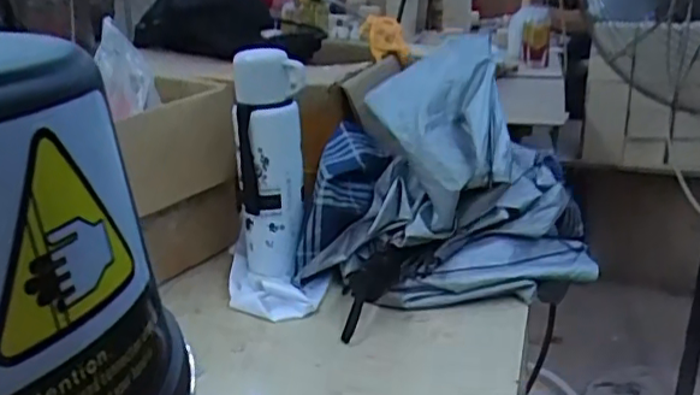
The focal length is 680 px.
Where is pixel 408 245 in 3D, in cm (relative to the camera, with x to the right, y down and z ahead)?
(6.2, 5.1, 73.0)

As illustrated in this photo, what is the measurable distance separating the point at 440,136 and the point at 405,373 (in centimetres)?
25.4

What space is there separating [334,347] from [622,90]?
192.3 centimetres

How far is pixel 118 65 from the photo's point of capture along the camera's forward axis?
28.95 inches

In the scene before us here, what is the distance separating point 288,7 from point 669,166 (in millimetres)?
1333

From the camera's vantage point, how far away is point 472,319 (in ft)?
2.318

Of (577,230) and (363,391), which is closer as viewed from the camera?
(363,391)

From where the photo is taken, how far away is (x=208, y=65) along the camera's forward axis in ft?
3.149

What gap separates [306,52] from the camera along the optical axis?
1.061m

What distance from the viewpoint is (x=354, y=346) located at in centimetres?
66.4

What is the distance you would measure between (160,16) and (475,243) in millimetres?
606

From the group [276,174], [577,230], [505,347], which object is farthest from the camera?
[577,230]

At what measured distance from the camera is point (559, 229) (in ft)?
2.696

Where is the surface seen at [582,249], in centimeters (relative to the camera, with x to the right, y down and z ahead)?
(27.8, 6.3, 81.5)

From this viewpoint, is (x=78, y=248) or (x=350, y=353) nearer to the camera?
(x=78, y=248)

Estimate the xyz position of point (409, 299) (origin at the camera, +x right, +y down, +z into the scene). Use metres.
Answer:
(0.063, 0.108, 0.723)

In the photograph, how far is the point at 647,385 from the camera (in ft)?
5.666

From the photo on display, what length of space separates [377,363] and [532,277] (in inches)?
8.56

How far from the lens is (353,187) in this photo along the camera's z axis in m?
0.765

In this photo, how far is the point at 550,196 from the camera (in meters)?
0.777

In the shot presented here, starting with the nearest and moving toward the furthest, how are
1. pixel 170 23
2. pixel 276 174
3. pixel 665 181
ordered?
pixel 276 174 < pixel 170 23 < pixel 665 181

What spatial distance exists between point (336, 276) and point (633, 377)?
1314mm
